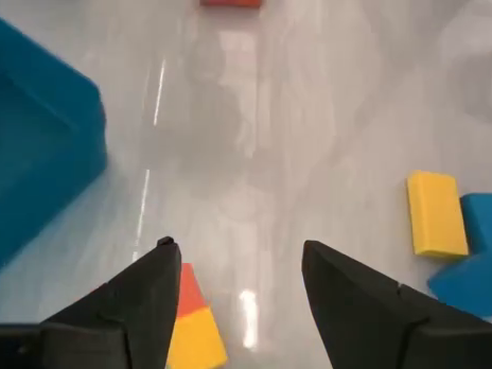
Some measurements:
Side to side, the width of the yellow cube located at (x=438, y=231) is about 34 millimeters.
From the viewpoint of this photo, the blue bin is 261 millimeters away.
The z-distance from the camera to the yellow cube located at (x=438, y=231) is 230 millimeters.
